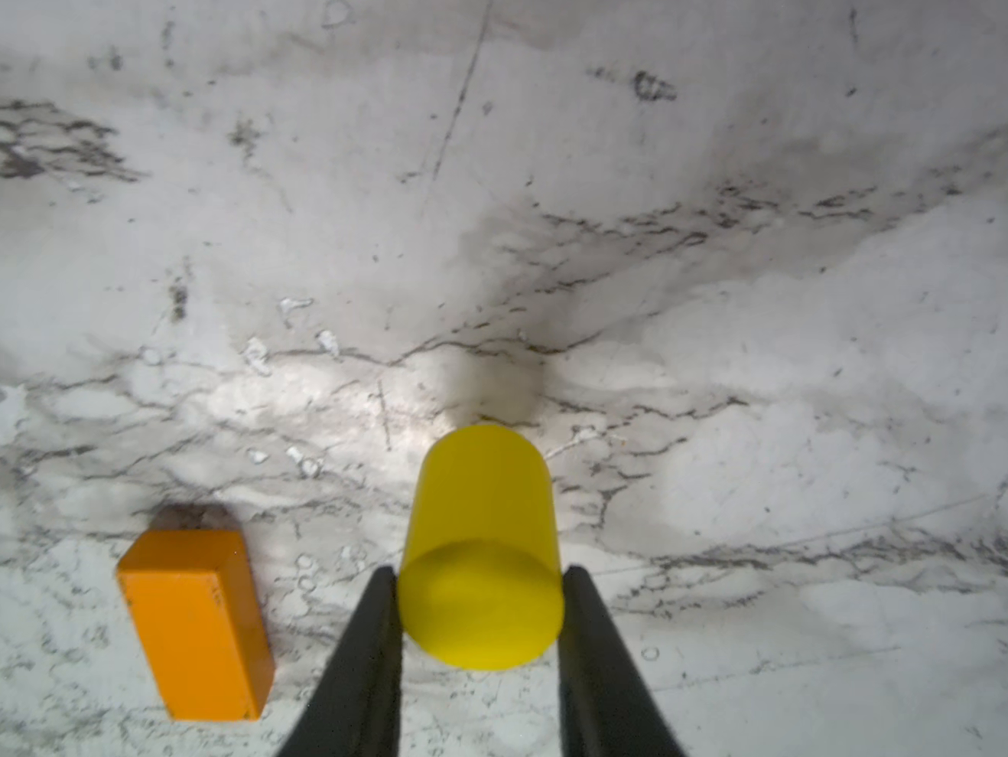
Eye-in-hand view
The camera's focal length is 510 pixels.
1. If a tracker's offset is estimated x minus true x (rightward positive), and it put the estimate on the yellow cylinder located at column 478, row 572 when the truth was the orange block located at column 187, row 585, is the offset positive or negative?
Positive
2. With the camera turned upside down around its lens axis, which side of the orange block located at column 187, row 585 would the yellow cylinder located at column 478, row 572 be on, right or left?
Left
